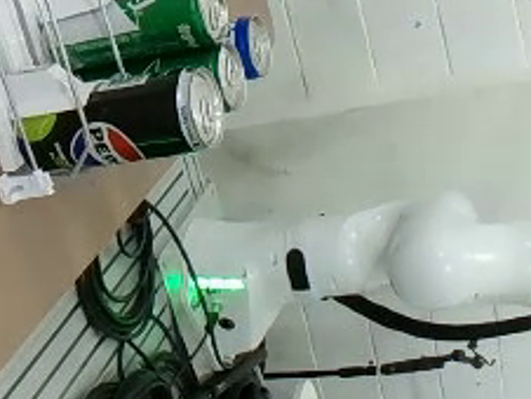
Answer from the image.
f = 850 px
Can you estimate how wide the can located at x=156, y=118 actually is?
0.053 m.
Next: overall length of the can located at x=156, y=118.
0.136 m.
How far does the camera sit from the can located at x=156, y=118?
0.529 m.
